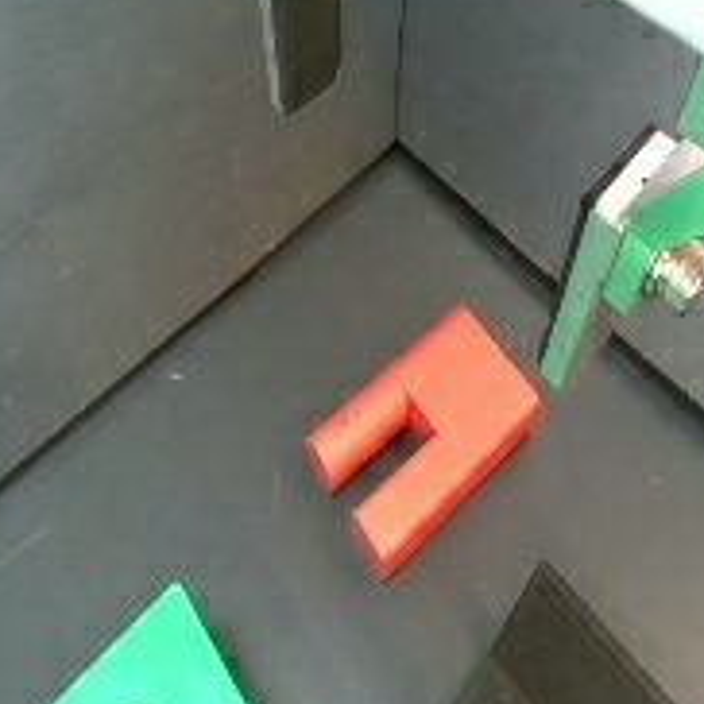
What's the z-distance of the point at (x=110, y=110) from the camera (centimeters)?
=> About 31.7 centimeters.
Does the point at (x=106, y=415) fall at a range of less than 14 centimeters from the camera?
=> No.
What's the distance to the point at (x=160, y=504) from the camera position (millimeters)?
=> About 306 millimeters.
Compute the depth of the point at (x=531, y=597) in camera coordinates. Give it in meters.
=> About 0.249 meters.
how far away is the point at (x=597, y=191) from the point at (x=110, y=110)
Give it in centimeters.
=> About 27.9 centimeters.
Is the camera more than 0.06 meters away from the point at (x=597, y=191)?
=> Yes.
